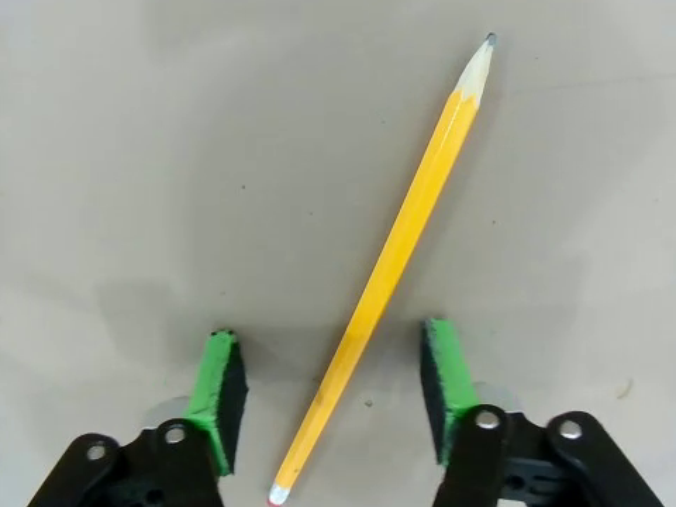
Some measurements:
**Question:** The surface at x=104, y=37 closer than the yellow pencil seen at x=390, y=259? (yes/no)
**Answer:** yes

